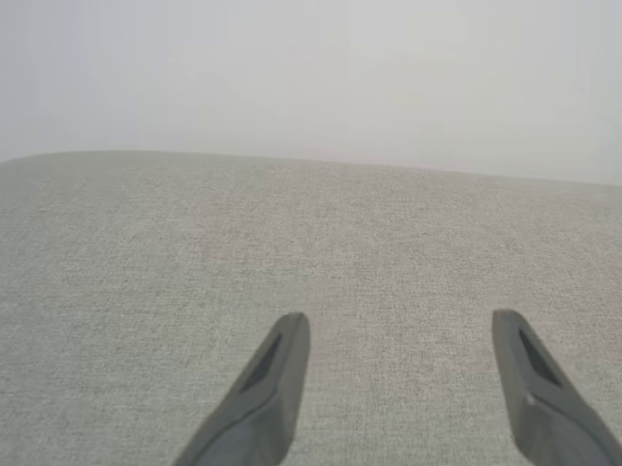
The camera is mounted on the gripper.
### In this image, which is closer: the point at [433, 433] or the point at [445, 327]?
The point at [433, 433]

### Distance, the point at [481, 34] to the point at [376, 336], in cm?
49.8 cm

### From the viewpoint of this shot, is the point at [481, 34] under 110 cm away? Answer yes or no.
Yes

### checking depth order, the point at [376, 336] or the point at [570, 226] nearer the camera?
The point at [376, 336]

